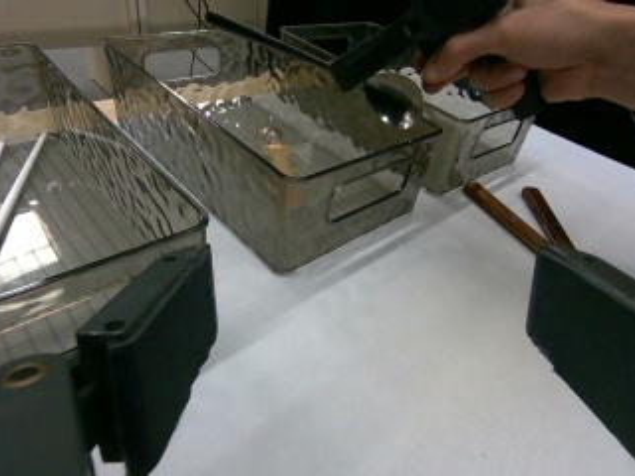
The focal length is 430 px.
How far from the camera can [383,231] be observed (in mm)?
343

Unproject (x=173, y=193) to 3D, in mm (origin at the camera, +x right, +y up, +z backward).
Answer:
(-73, 23, -224)

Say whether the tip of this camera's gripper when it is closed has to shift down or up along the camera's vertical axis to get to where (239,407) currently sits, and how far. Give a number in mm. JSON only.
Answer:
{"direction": "down", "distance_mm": 77}

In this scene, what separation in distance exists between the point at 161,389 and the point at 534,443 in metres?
0.219

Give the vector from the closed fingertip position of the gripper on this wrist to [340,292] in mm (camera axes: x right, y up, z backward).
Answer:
(0, -29, -173)

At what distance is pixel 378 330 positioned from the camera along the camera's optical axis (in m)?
0.265

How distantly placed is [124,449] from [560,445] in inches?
9.13

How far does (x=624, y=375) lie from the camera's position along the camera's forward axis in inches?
2.75

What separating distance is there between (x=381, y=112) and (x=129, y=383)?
281 millimetres

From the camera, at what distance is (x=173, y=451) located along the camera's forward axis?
0.646ft

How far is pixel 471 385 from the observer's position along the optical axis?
24.2 cm

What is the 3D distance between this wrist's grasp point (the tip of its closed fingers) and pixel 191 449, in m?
0.143

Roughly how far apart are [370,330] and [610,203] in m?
0.332

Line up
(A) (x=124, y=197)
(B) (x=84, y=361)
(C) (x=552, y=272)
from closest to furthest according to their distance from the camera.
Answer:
(B) (x=84, y=361) → (C) (x=552, y=272) → (A) (x=124, y=197)

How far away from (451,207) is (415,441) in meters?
0.227

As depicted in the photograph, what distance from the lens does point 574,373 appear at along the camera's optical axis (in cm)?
8.2

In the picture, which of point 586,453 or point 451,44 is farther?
point 451,44

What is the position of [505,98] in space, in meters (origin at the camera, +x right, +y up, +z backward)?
(0.129, 0.096, -0.287)

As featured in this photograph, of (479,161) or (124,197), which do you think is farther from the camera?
(479,161)

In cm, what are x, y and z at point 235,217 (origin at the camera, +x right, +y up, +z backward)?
(-5.7, 1.5, -30.4)

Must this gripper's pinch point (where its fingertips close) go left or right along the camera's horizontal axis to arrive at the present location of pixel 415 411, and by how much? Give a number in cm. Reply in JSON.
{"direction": "right", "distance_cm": 3.7}

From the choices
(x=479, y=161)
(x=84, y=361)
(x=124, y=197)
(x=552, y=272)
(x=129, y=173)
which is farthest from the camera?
(x=479, y=161)

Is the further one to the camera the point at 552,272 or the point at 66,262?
the point at 66,262

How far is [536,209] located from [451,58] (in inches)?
7.40

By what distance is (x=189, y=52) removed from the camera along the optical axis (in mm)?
431

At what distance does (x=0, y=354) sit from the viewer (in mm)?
220

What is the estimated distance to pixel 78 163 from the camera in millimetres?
355
